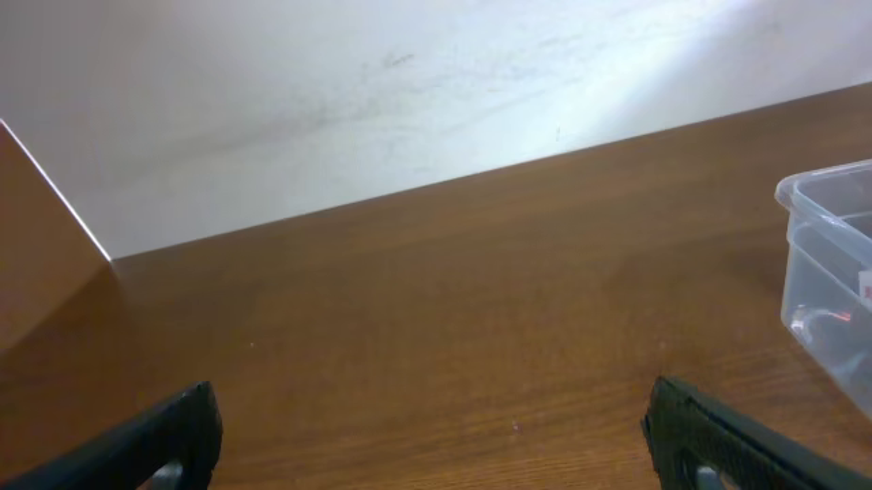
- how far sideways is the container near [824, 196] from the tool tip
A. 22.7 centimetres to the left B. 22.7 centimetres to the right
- B. 22.7 centimetres to the right
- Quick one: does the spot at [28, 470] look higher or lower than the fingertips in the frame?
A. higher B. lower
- B. lower
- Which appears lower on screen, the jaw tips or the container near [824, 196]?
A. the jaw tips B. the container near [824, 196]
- A. the jaw tips
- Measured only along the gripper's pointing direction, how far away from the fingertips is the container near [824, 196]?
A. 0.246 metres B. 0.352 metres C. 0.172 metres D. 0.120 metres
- C. 0.172 metres
